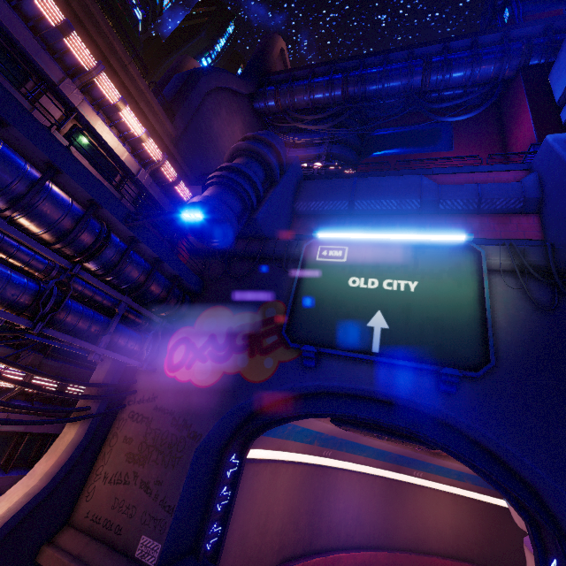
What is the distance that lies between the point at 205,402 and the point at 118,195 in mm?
12141

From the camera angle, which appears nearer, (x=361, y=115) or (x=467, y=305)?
(x=467, y=305)

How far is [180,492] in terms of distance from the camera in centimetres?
1088

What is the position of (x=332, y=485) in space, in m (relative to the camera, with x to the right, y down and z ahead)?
(4.63, 19.15, 26.70)

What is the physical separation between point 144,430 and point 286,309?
8.21 meters

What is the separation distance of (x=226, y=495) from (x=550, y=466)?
13.3m

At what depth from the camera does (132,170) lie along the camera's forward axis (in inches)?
650

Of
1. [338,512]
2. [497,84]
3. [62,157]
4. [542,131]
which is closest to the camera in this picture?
[62,157]

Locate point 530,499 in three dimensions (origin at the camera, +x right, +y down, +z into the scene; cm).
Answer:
(879, 769, 1006)

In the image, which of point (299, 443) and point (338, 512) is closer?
point (299, 443)

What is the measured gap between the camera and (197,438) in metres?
11.7

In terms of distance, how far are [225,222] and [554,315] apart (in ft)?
43.5

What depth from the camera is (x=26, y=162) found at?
8242 mm

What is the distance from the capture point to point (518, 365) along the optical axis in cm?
995

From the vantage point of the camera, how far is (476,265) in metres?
11.5

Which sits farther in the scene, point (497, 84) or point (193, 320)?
point (497, 84)

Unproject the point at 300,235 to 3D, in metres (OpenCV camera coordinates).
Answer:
(1.12, -3.07, 18.34)

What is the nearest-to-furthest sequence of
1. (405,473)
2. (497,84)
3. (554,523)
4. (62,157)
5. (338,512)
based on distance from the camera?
(62,157) < (554,523) < (338,512) < (497,84) < (405,473)

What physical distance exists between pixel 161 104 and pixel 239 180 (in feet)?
49.9

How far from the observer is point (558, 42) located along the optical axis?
24.5 meters

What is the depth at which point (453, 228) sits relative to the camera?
1554 centimetres

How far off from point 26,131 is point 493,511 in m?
55.0

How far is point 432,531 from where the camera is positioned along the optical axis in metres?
33.0
